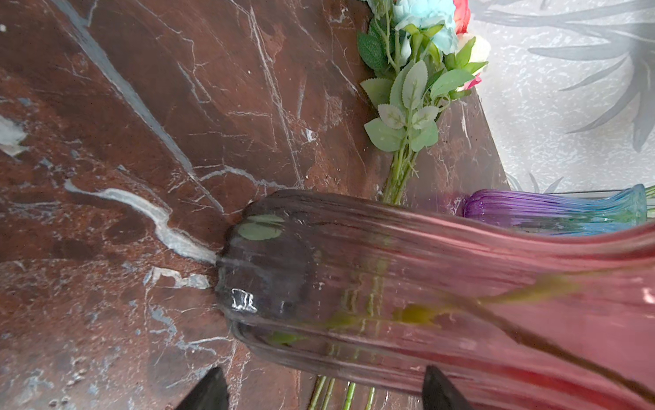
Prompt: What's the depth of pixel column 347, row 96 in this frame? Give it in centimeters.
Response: 29.0

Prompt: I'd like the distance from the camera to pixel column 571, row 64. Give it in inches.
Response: 21.4

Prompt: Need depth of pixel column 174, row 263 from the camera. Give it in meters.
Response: 0.166

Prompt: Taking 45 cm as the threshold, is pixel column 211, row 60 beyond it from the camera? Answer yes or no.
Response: No

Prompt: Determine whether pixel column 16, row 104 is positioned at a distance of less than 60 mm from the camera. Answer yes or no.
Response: No

